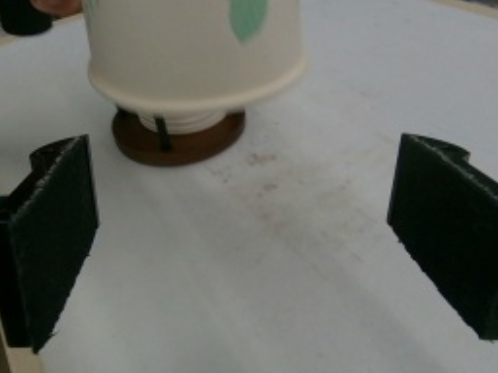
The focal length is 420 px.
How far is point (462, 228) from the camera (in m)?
0.084
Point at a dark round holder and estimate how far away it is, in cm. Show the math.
Pixel: (154, 148)
Endpoints: (113, 135), (233, 141)
Apparent size = sqrt((233 - 113)^2 + (141 - 135)^2) = 120 px
Physical size: about 9.3 cm
Depth = focal length * physical size / apparent size = 420 * 9.3 / 120 = 32.6 cm
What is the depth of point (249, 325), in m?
0.209
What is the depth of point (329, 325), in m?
0.204
